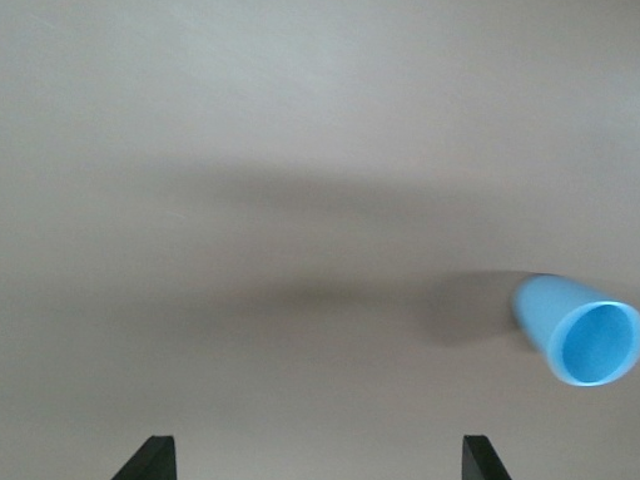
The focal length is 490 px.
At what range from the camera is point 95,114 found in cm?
42.6

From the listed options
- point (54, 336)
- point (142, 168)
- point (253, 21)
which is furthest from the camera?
point (54, 336)

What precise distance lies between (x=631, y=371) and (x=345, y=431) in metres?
0.34

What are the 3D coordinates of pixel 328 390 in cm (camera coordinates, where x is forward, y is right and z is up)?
(51.0, 1.0, -16.0)

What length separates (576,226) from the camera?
1.557 ft

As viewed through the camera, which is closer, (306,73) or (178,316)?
(306,73)

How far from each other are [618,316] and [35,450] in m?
0.59

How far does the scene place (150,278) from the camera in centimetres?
46.7

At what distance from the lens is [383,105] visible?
43.5 centimetres

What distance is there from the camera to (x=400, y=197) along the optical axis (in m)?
0.46

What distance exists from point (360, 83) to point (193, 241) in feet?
0.68

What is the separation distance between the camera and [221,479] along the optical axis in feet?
1.75

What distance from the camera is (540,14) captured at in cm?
42.0

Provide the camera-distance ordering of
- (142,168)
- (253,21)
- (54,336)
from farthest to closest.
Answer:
(54,336) > (142,168) > (253,21)

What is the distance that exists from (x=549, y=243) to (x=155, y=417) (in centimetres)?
44.4

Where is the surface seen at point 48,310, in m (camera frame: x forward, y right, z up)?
(0.471, -0.256, -0.067)

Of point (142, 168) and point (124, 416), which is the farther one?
point (124, 416)

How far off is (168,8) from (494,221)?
34.4 cm

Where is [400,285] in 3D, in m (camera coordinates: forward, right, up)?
(0.482, 0.081, -0.045)

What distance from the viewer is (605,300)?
1.274ft

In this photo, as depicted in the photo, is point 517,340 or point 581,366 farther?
point 517,340

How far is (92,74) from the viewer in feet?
1.37

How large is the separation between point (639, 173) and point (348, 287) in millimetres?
310
